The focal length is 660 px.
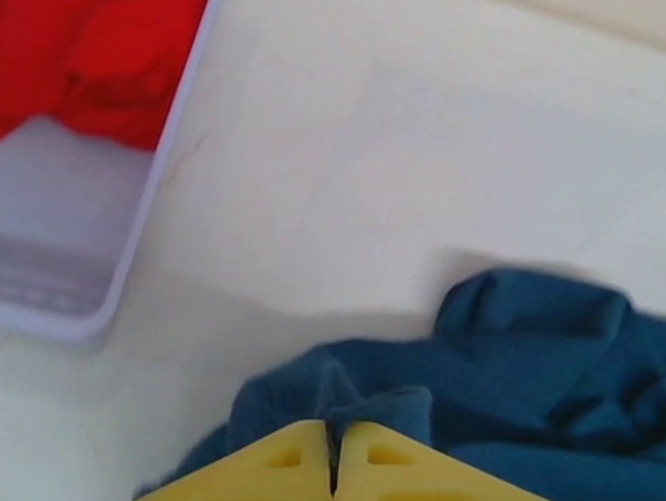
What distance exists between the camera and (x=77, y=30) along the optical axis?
390 mm

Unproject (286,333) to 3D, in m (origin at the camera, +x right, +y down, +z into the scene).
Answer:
(-0.029, 0.051, 0.411)

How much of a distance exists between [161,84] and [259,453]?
34.7cm

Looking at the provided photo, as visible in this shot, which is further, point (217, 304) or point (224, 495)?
point (217, 304)

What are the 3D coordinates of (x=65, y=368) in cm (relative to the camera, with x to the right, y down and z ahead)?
(-15.0, 6.6, 36.9)

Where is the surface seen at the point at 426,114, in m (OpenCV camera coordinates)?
(0.073, -0.107, 0.510)

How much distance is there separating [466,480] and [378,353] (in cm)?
32.0

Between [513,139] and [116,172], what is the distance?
304mm

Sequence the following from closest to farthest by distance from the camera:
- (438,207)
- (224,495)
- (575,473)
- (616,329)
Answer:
1. (224,495)
2. (575,473)
3. (616,329)
4. (438,207)

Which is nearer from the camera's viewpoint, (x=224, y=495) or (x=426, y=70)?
(x=224, y=495)

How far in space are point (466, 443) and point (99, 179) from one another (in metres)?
0.274

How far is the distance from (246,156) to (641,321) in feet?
0.990

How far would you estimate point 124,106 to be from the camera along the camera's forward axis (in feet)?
1.313

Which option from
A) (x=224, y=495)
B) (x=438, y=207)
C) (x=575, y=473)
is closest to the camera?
(x=224, y=495)

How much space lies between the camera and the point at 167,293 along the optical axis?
1.317ft

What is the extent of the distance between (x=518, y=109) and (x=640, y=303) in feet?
0.586

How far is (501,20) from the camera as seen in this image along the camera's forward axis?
1.886 feet

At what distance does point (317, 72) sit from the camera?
499 mm

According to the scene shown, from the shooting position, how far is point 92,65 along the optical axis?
37.8cm

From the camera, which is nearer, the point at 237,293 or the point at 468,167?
the point at 237,293

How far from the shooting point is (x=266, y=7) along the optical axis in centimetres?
51.2

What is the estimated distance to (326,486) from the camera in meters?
0.074

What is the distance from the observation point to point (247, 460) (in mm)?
80
